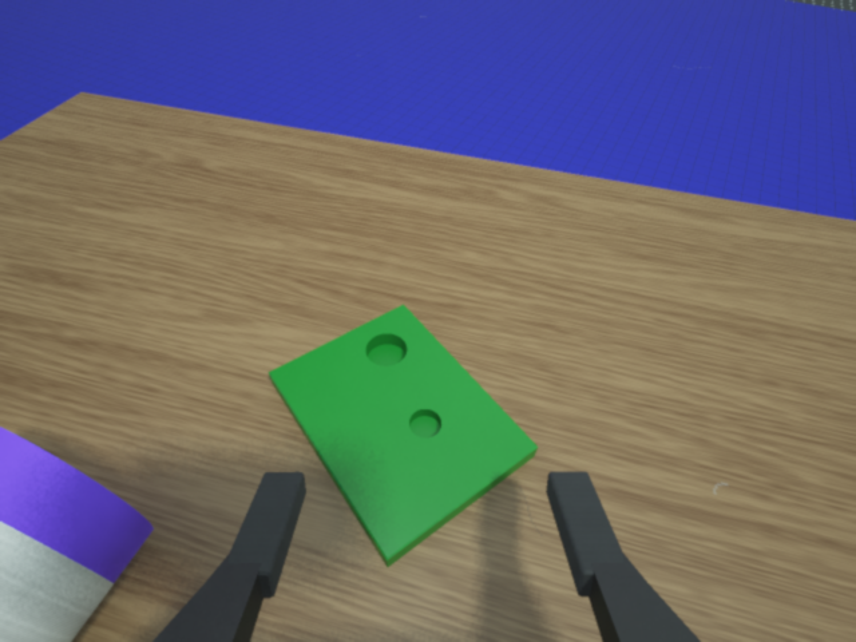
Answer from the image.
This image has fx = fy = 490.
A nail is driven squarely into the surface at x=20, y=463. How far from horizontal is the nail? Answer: 60 deg.
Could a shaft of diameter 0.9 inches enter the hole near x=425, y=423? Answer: No.
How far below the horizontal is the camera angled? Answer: 49 deg.
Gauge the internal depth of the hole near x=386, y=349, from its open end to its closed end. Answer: 0.3 inches.
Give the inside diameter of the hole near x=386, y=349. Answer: 0.6 inches.
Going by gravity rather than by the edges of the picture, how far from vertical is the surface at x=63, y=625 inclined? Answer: 3 deg.
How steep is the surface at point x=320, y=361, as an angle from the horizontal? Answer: 0 deg.
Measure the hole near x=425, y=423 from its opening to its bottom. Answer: 0.2 inches.
